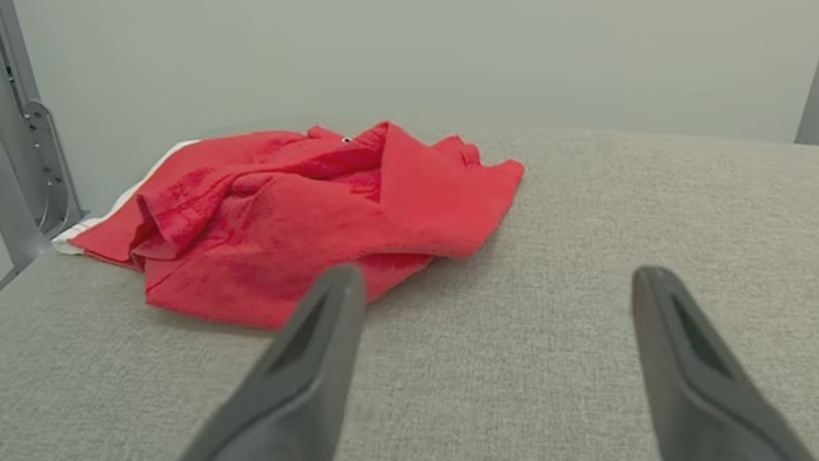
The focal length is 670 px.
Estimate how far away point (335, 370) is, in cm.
8.7
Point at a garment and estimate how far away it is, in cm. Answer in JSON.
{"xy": [271, 205], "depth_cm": 28.0}
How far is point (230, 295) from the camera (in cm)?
29.0
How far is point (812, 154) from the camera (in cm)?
50.1
